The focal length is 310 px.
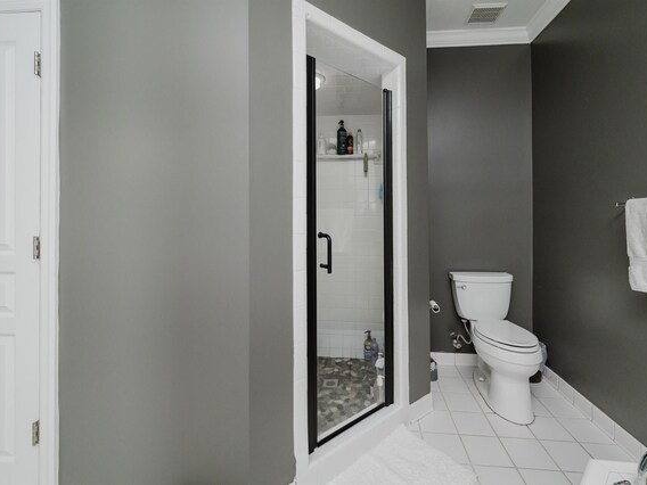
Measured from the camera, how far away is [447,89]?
2.52 metres

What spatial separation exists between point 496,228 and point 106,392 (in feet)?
8.77

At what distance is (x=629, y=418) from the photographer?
1.55m

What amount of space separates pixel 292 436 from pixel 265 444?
13 cm

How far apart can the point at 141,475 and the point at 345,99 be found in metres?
2.17

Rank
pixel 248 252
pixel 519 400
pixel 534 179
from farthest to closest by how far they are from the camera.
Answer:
pixel 534 179 → pixel 519 400 → pixel 248 252

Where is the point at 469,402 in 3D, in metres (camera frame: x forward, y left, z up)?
(2.07, -0.99, -1.08)

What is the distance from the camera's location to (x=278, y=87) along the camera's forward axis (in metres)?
1.27

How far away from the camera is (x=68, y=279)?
1.32 metres

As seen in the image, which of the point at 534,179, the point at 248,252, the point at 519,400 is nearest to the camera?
the point at 248,252

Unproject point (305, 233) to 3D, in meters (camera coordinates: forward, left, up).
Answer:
(1.37, 0.07, 0.04)

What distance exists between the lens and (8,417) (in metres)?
1.36

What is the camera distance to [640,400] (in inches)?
58.7

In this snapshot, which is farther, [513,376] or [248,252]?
[513,376]

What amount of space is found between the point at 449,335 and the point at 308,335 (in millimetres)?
1570

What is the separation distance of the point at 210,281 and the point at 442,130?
2215 mm

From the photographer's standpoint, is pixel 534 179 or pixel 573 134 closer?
pixel 573 134

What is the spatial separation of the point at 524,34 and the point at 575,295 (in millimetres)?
2047

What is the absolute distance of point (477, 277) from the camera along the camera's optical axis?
2309 mm

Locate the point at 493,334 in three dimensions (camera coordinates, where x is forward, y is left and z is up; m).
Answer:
(1.92, -1.07, -0.58)

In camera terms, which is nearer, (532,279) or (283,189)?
(283,189)

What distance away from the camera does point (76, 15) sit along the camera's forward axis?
51.8 inches

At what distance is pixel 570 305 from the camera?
203 centimetres
